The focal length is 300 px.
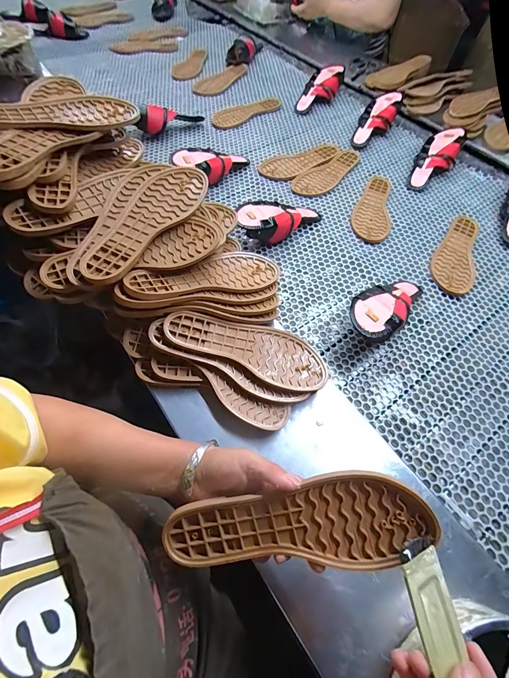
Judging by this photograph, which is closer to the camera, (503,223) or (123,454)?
(123,454)

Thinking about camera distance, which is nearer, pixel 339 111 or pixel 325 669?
pixel 325 669

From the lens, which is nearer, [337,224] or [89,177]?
[89,177]

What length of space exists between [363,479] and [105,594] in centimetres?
21.4

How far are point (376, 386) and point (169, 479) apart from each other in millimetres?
359

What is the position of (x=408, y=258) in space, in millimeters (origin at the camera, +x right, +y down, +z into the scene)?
(332, -175, 642)

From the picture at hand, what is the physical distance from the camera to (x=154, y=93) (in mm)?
963

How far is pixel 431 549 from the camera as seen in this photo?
0.847 feet

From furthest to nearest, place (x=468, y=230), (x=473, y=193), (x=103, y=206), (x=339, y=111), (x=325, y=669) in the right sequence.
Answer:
(x=339, y=111) → (x=473, y=193) → (x=468, y=230) → (x=103, y=206) → (x=325, y=669)

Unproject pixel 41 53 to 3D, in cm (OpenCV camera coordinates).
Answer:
(-71.8, -95.9, 100.1)

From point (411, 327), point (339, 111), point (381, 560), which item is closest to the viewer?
point (381, 560)

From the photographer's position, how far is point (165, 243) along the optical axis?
0.46 m

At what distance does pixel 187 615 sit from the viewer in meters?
0.33

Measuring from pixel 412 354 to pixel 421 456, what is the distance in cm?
17.5

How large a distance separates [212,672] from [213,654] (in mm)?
14

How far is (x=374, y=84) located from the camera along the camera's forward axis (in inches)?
37.75

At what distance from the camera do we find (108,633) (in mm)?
178

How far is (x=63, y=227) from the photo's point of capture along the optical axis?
429 millimetres

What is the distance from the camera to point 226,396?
433mm

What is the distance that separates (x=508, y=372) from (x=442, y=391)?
13.1 centimetres

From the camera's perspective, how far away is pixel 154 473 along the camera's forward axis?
30.7 centimetres

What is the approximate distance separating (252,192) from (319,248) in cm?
24.3

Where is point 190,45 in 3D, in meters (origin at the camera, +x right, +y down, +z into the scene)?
(-0.244, -1.113, 1.129)
